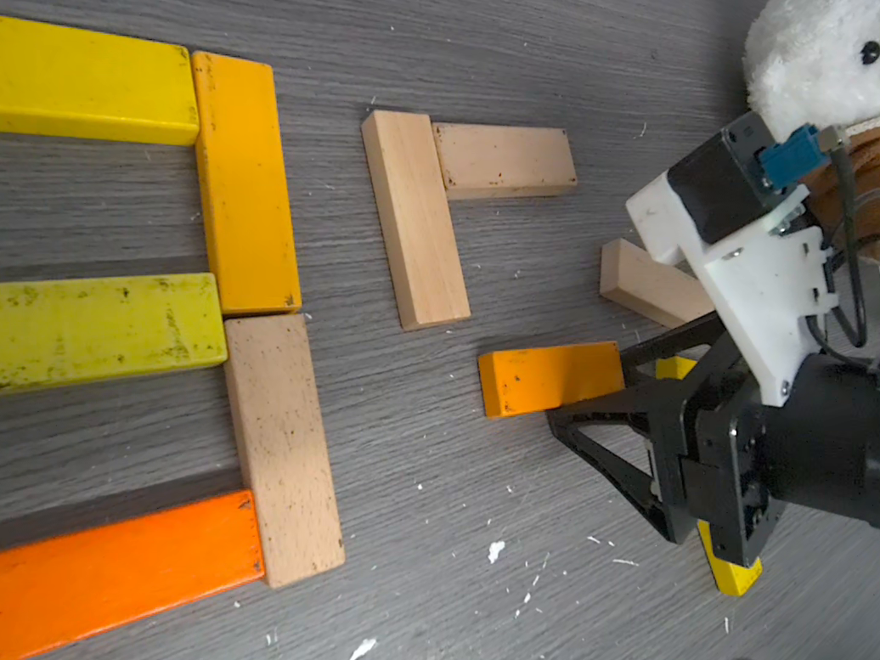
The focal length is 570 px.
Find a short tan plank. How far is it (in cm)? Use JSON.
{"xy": [267, 369], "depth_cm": 20.6}
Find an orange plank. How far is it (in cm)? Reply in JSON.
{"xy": [1, 606], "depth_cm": 15.7}
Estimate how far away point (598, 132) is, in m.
0.35
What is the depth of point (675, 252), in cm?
21.7
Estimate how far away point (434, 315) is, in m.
0.25
